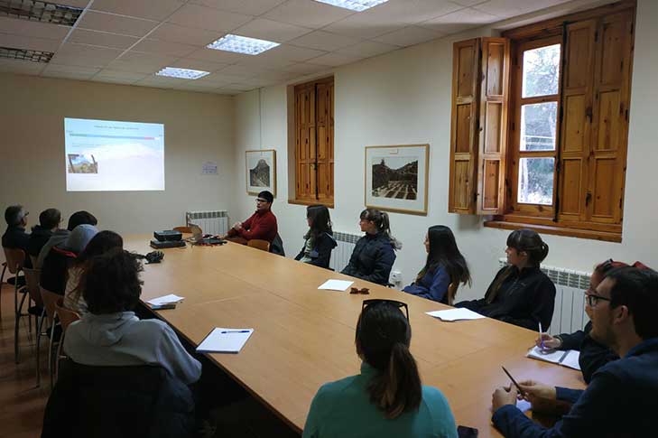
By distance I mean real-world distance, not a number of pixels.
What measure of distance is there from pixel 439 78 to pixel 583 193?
5.76 feet

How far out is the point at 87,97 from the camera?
6695 mm

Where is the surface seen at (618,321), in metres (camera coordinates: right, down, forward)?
(0.82, 0.29, 1.30)

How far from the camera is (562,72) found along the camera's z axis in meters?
3.77

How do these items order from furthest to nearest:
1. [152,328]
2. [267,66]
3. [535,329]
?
[267,66]
[535,329]
[152,328]

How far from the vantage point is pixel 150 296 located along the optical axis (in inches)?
116

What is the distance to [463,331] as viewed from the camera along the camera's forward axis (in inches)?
90.5

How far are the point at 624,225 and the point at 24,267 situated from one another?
462 centimetres

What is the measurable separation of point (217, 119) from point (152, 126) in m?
1.13

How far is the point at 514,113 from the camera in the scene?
165 inches

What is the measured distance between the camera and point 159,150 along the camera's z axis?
739cm

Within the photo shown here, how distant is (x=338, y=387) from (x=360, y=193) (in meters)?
4.55

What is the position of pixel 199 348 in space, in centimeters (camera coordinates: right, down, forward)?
(-59, 59, 209)

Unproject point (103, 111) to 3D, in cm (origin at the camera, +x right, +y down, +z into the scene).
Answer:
(-336, -160, 683)

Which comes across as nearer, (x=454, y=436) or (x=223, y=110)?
(x=454, y=436)

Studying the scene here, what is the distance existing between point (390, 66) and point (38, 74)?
187 inches

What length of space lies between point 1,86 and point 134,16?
11.7ft

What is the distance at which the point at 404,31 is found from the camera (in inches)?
169

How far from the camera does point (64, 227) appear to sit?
6727 millimetres

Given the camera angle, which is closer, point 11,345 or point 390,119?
point 11,345

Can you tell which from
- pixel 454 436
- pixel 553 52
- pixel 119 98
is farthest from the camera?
pixel 119 98

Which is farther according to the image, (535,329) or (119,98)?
(119,98)

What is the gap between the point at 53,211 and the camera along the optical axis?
408cm
